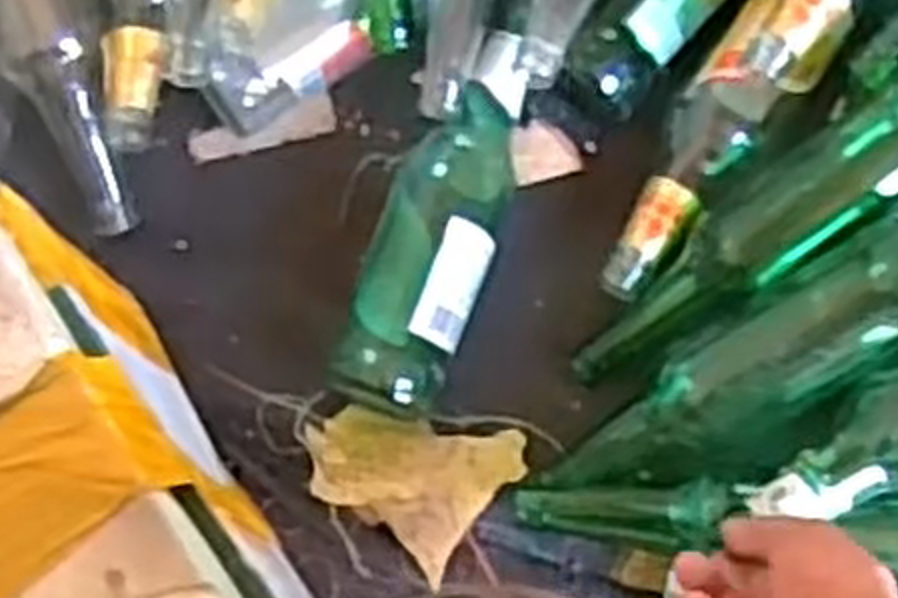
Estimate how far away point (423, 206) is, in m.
0.838
